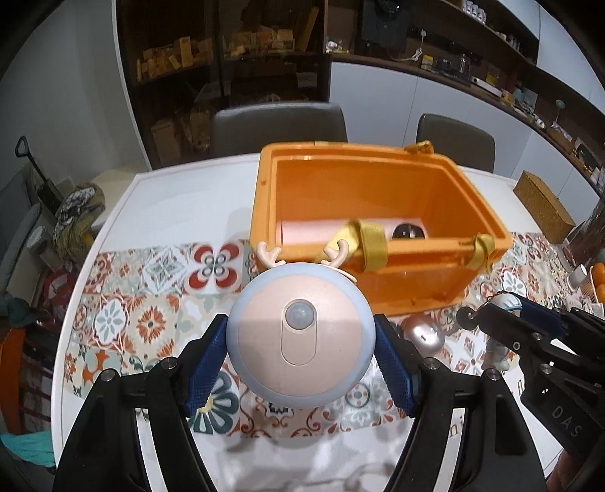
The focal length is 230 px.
What is the depth value of the point at (170,385)? (Unit: cm) Use a full sentence. Relative to the camera, the point at (170,385) sits at a depth of 6.2cm.
What's the distance to the point at (457,215) from the camera position? (Unit: cm) Tell me briefly. The depth of the point at (457,215) is 28.2cm.
Depth comparison between the point at (328,249) and the point at (114,243): which is farther? Use a full sentence. Checking the point at (328,249) against the point at (114,243), the farther from the camera turns out to be the point at (114,243).
What's the camera depth reading for the point at (451,187)? (Unit: cm) Tell me briefly. The point at (451,187) sits 28.7cm from the camera.
Distance of the point at (170,378) from the lens? (Unit: cm) Use a full sentence. The camera sees the point at (170,378) at a depth of 6.5cm.
Guess how far the point at (238,117) is from the lens. (Unit: cm) Use a full sentence. From the viewpoint of this photo, the point at (238,117) is 52.4cm away.
